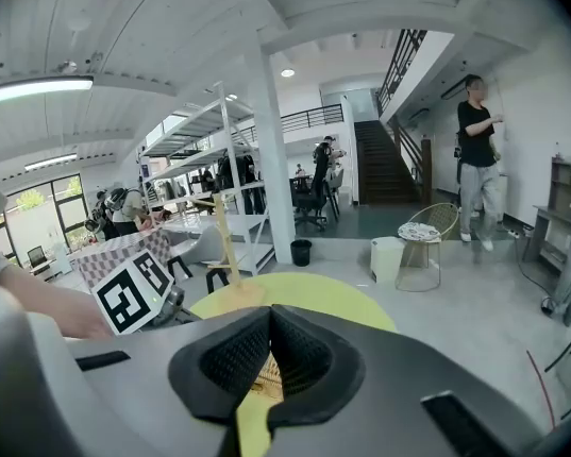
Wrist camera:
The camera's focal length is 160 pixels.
1. From this vantage point, how far off is pixel [175, 250]? Roughly is fine. Reply in plain English.
The depth at pixel [175, 250] is 2.5 m.
2. camera-to-pixel [304, 85] minus camera-to-pixel [265, 79]? Roughly is fine. Reply in plain English.
The extra depth of pixel [304, 85] over pixel [265, 79] is 4.1 m.
3. how far is pixel [406, 216] from pixel [175, 250] in real life
Roughly is fine. Reply in plain English.
Pixel [406, 216] lies at a distance from pixel [175, 250] of about 3.9 m.
4. Going by depth from the camera, is pixel [406, 216] the nearer one relative to pixel [356, 127]? Reply YES or NO.
YES
5. Estimate how far pixel [265, 79] lies from pixel [304, 85] in the physical scene. Roughly is fine. Reply in plain English.
The Euclidean distance from pixel [304, 85] to pixel [265, 79] measures 6.1 m.
6. Is pixel [122, 230] less than 3.9 m away from where the picture was taken? Reply YES or NO.
YES
7. How far is pixel [340, 229] to pixel [356, 127]? Roughly is fine. Reply in plain English.
Pixel [356, 127] lies at a distance from pixel [340, 229] of about 5.2 m.
